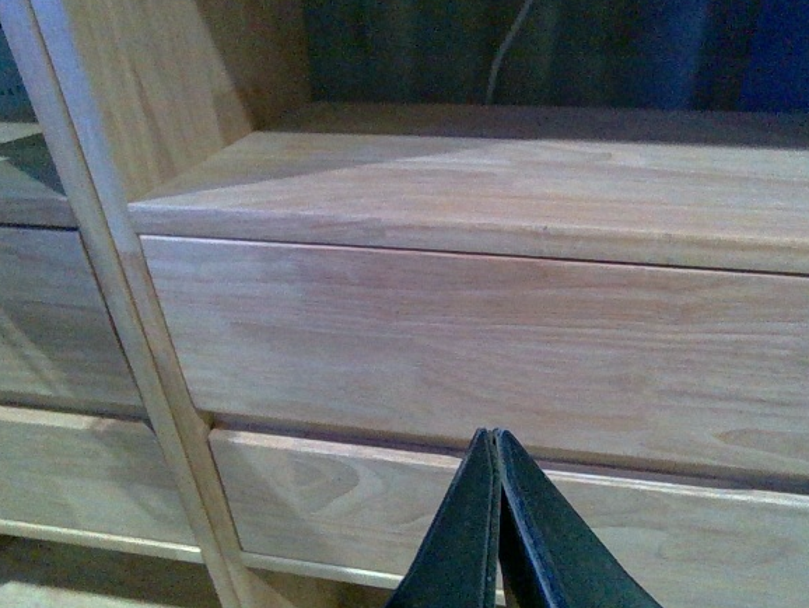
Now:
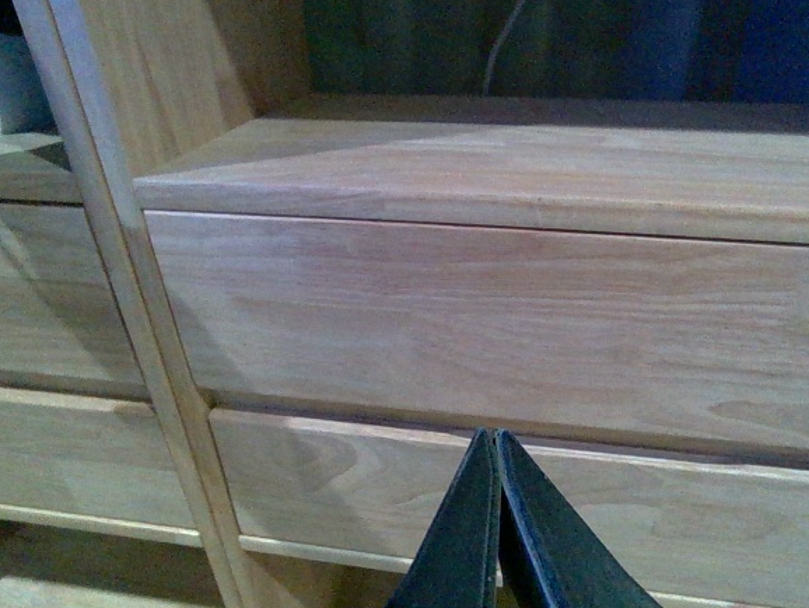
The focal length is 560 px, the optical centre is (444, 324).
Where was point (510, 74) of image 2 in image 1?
[513, 81]
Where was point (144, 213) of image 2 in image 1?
[140, 238]
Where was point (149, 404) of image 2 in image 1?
[148, 424]
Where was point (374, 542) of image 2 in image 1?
[376, 561]
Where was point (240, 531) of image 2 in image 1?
[241, 548]
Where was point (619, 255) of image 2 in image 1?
[626, 285]
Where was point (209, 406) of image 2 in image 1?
[208, 428]
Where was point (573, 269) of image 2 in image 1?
[579, 298]
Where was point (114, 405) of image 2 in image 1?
[112, 425]
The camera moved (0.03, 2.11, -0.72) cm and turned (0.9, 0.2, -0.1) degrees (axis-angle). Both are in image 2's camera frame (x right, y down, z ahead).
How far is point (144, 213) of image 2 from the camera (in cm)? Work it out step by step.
Same point in image 1: (140, 238)
Lens distortion: small
Corrected for the turn = (140, 238) rotated by (-0.9, -0.2, 0.1) degrees = (138, 246)
Disparity in y = 246 - 213 = 33 px
Pixels from centre = 246 - 324 = -78 px
Depth = (focal length * move down - pixels from centre * move ahead) / disparity = (560 * 2.11 - (-78) * (-0.72)) / 33 = (1181.6 - 56.16) / 33 = 1125.44 / 33 = 34.1 cm
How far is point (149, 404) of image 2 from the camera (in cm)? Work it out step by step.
Same point in image 1: (148, 424)
Lens distortion: small
Corrected for the turn = (148, 424) rotated by (-0.9, -0.2, 0.1) degrees = (144, 433)
Disparity in y = 433 - 404 = 29 px
Pixels from centre = 433 - 324 = 109 px
Depth = (focal length * move down - pixels from centre * move ahead) / disparity = (560 * 2.11 - 109 * (-0.72)) / 29 = (1181.6 - (-78.48)) / 29 = 1260.08 / 29 = 43.5 cm
